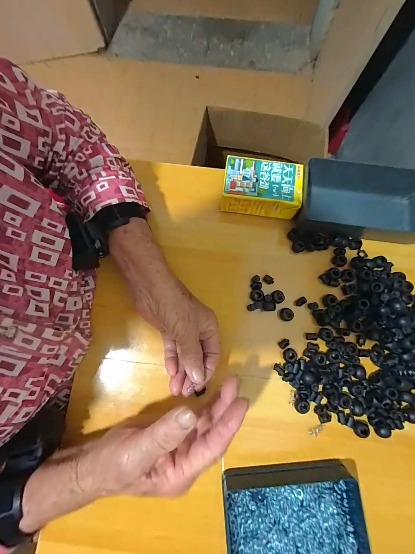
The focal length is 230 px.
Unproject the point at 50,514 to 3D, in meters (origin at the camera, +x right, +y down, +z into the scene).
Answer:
(-0.141, 0.213, 0.204)

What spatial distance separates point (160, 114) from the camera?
1.20m

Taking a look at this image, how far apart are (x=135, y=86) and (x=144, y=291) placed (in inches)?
50.93

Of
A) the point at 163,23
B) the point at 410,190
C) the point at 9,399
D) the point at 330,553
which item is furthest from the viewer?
the point at 163,23

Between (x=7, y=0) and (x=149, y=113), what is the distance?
577mm

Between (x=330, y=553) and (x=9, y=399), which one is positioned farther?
(x=330, y=553)

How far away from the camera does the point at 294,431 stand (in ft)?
0.93

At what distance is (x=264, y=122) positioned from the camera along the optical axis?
678mm

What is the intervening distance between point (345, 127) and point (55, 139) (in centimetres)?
102.8

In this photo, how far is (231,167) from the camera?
30.8 cm

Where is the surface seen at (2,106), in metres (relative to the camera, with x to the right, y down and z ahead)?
(-0.165, -0.137, 0.183)

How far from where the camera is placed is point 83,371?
0.29 m

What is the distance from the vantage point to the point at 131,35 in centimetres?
99.3

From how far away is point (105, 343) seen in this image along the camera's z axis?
0.30m

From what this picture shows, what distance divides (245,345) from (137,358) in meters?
0.15

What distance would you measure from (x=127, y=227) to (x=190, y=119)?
1233mm

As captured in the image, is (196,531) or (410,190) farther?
(410,190)

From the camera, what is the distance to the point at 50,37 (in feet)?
3.05

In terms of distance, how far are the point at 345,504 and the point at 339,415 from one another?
91 millimetres

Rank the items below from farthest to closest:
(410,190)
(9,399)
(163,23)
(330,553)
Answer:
(163,23) → (410,190) → (330,553) → (9,399)

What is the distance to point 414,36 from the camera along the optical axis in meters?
0.58

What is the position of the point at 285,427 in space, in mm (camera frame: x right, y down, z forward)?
(98, 189, 285)

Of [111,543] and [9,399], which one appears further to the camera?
[111,543]
